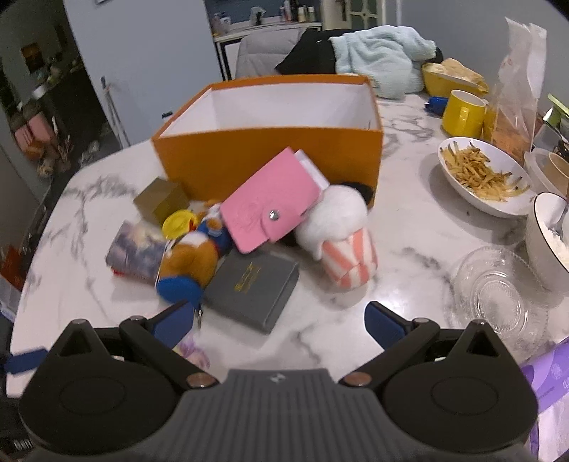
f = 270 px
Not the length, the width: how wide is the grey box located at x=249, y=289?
7.6 cm.
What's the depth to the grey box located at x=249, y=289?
25.0 cm.
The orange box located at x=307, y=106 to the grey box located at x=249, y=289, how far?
35.4 cm.
